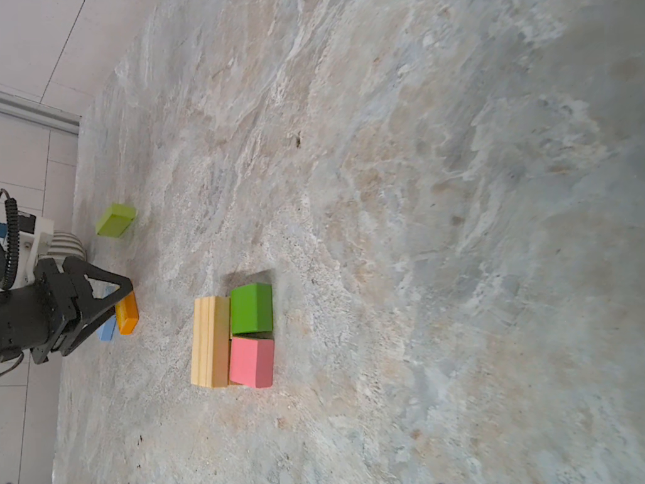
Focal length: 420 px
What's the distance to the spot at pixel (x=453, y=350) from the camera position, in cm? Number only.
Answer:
20.5
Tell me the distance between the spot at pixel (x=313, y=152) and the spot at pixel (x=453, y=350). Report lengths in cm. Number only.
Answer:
14.2
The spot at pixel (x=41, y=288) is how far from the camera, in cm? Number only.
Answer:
35.4
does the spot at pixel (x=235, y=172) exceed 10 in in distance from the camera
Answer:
yes
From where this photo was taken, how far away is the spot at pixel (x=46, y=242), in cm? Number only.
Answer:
40.5
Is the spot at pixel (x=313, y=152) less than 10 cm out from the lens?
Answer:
no
